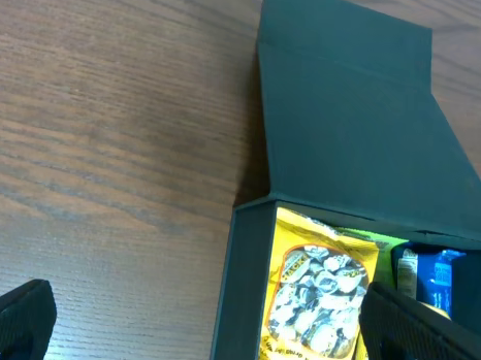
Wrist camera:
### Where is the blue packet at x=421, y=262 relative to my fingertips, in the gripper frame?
18.2 cm right, 11.1 cm down and 15.0 cm forward

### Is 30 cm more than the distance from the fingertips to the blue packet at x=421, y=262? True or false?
true

